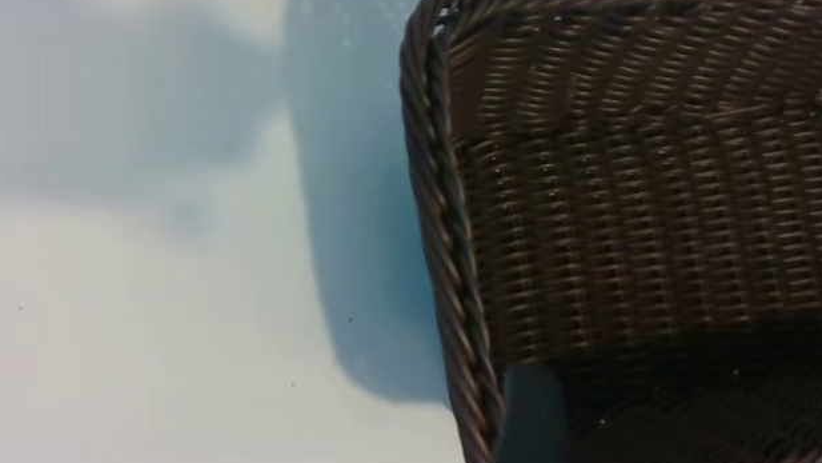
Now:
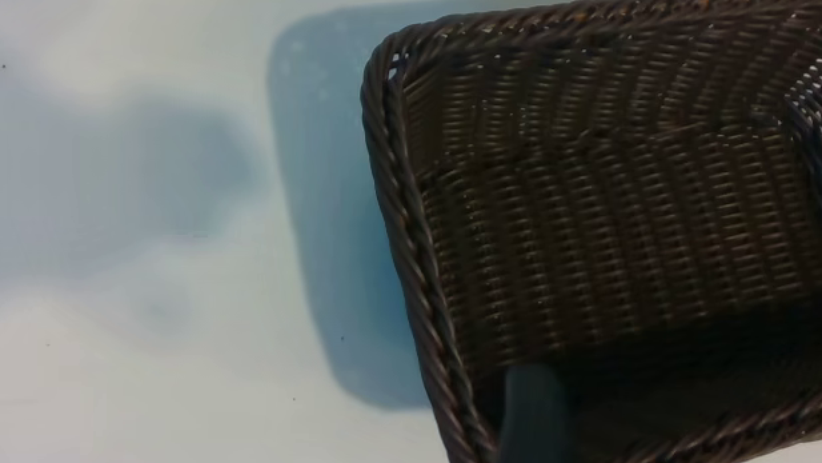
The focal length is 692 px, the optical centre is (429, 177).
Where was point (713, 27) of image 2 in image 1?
[802, 2]
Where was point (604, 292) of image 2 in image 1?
[641, 288]
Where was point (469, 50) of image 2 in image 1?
[528, 9]
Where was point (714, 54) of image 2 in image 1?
[796, 32]
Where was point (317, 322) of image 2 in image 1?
[325, 300]
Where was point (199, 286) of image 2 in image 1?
[195, 252]
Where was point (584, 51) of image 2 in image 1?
[656, 19]
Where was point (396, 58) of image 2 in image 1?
[444, 13]
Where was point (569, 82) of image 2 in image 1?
[632, 52]
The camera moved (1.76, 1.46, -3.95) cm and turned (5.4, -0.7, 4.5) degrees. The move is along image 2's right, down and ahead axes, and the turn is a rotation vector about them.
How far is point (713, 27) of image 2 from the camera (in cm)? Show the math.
In image 1: (802, 2)
Lens distortion: small
Corrected for the turn = (802, 2) rotated by (-5.4, 0.7, -4.5) degrees = (793, 41)
Shift in x = 793 - 713 = 80 px
Pixels from centre = 793 - 429 = 364 px
Depth = (focal length * move right - pixels from centre * move ahead) / shift = (692 * 1.76 - 364 * (-3.95)) / 80 = (1217.92 - (-1437.8)) / 80 = 2655.72 / 80 = 33.2 cm
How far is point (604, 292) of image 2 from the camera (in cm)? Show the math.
In image 1: (641, 288)
Lens distortion: small
Corrected for the turn = (641, 288) rotated by (-5.4, 0.7, -4.5) degrees = (665, 339)
Shift in x = 665 - 604 = 61 px
Pixels from centre = 665 - 429 = 236 px
Depth = (focal length * move right - pixels from centre * move ahead) / shift = (692 * 1.76 - 236 * (-3.95)) / 61 = (1217.92 - (-932.2)) / 61 = 2150.12 / 61 = 35.2 cm
